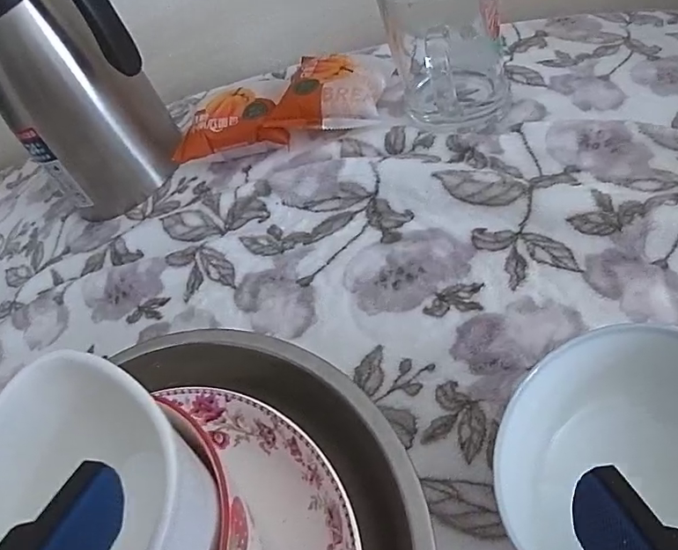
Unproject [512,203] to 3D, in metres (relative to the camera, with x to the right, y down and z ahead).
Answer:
(0.105, -0.044, 0.315)

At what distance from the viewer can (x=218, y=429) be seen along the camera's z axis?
0.792 feet

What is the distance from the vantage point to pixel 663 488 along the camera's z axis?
18.7 cm

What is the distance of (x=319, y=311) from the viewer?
1.053ft

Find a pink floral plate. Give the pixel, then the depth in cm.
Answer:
[307,533], 20.5 cm

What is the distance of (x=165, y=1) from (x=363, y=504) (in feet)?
1.715

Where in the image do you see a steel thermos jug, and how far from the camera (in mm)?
(61, 76), 368 mm

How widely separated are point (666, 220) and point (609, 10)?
1.070 ft

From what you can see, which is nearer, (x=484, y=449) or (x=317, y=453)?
(x=317, y=453)

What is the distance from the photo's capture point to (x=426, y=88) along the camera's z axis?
359 mm

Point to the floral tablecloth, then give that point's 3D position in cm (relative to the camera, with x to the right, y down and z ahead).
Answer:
[598,234], at (15.0, -2.5, 28.8)

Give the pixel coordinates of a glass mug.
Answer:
(448,49)

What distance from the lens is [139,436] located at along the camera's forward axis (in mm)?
155

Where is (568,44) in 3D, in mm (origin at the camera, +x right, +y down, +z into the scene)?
(201, -207, 418)

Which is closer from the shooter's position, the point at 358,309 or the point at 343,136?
the point at 358,309

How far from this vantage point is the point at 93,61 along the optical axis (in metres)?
0.379

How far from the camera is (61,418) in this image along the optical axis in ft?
0.576

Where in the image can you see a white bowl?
(70, 463)

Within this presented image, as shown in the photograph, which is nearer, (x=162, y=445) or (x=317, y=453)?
(x=162, y=445)

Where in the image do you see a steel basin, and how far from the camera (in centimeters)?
[386,480], 18.9 centimeters

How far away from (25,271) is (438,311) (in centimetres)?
39.9

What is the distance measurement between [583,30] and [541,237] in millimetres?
262

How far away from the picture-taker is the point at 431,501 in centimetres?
23.1
